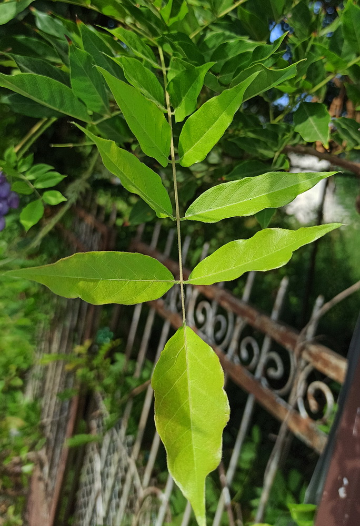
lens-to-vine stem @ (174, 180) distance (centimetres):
24
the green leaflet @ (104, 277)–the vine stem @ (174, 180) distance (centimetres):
7
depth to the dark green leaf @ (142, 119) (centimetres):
21
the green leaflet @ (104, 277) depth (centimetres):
21
